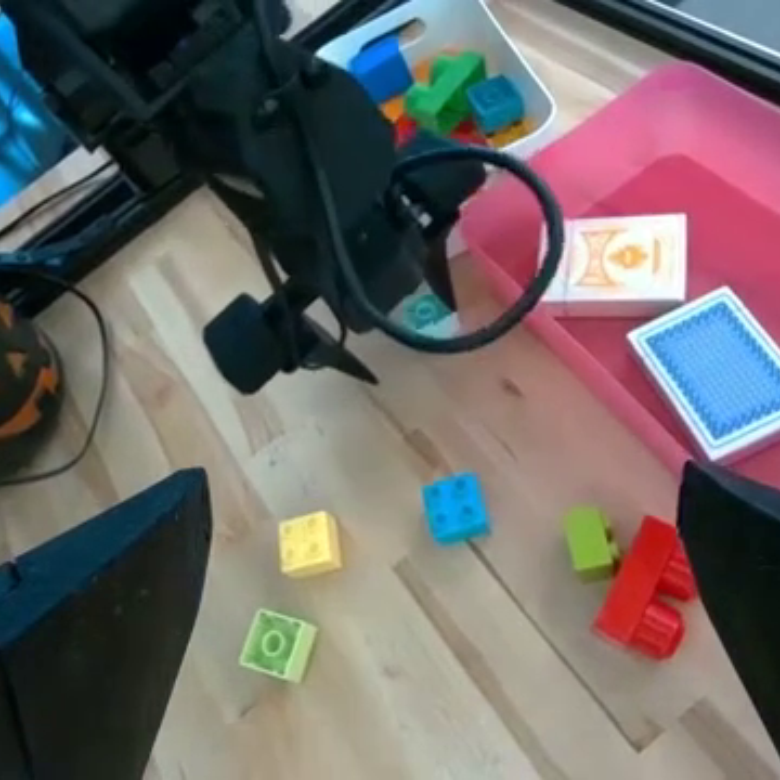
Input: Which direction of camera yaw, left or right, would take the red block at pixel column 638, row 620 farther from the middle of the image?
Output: left
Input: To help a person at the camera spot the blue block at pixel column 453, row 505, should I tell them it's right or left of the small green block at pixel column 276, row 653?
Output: right
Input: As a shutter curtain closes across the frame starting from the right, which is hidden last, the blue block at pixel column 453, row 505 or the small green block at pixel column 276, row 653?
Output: the small green block
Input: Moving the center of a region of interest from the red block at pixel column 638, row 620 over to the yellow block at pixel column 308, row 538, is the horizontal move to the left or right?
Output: left
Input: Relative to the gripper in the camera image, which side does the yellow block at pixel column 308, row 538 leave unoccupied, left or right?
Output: right
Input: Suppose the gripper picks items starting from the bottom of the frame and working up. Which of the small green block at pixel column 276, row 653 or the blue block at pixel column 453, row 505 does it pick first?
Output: the small green block
